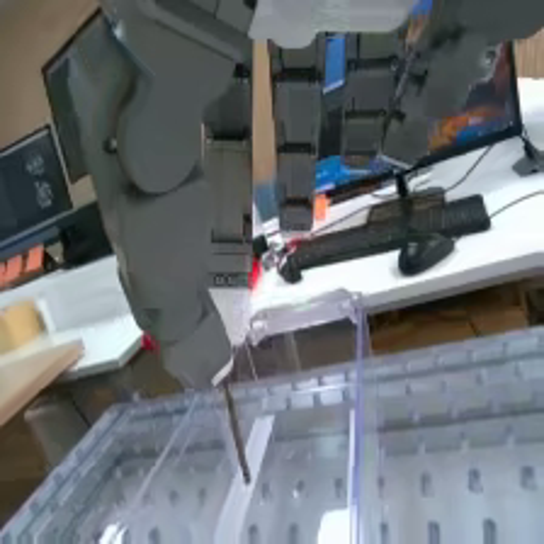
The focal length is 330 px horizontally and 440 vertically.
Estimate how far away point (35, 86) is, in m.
2.789
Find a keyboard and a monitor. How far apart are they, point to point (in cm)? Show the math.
Keyboard: pixel (462, 217), depth ≈ 65.8 cm
Monitor: pixel (32, 183), depth ≈ 139.1 cm
Gap in the image plane ≈ 141.0 cm
Depth gap = 139.1 - 65.8 = 73.3 cm
Total distance = √(gap in the image plane² + depth gap²) = √(141.0² + 73.3²) = 158.9 cm
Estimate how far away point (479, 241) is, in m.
0.587
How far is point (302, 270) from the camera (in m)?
0.787
